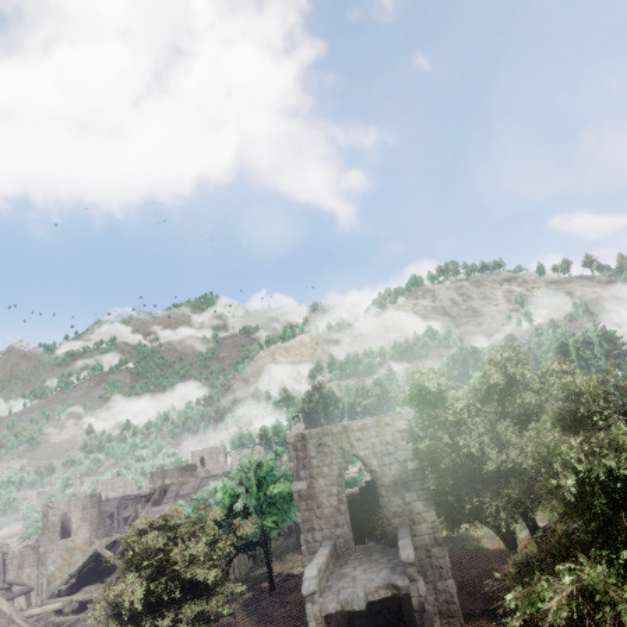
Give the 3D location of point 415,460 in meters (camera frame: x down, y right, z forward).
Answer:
(6.28, 4.30, 19.72)

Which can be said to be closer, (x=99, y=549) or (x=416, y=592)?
(x=416, y=592)

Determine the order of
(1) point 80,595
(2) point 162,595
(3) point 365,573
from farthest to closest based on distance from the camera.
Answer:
(1) point 80,595 → (2) point 162,595 → (3) point 365,573

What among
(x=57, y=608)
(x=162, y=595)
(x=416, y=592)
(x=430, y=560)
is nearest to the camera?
(x=416, y=592)

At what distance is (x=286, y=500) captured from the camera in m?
31.9

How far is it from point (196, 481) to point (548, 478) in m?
44.9

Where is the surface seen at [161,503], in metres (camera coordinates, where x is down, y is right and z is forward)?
(18.70, -14.86, 45.66)

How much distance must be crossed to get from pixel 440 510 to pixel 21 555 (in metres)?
58.0

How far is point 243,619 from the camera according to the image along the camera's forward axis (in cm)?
2838

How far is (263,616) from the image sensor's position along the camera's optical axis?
92.0 feet

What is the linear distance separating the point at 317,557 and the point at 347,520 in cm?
368

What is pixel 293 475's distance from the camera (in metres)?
21.7

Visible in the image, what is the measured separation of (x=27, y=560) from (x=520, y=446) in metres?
62.3

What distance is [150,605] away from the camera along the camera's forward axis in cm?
2061

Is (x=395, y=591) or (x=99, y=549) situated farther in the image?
(x=99, y=549)

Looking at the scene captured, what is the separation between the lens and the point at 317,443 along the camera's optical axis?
71.7 ft

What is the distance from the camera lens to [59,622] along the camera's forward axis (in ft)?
97.0

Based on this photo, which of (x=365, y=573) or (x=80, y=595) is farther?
(x=80, y=595)

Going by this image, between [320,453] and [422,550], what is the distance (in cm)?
573

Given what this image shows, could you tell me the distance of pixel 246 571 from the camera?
4610 centimetres

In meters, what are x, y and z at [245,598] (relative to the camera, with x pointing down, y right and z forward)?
(18.86, -4.53, 31.60)

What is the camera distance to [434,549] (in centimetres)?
2002

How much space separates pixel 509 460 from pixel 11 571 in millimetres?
63319
